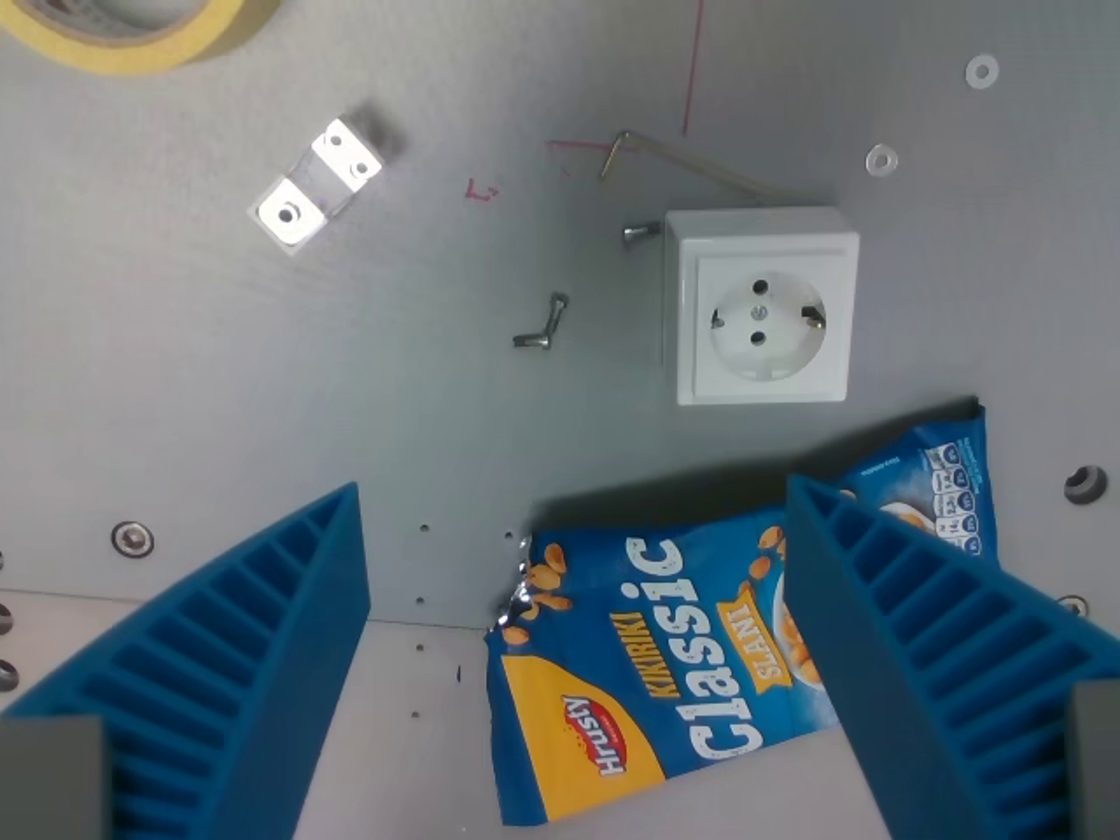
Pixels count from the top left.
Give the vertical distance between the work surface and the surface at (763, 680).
3.8 cm

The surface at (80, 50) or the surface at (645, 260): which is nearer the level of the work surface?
The surface at (645, 260)

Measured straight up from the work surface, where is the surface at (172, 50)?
3.7 cm

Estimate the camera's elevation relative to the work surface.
39.5 cm

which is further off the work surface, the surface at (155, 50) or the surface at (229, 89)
The surface at (155, 50)

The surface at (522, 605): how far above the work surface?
2.9 cm

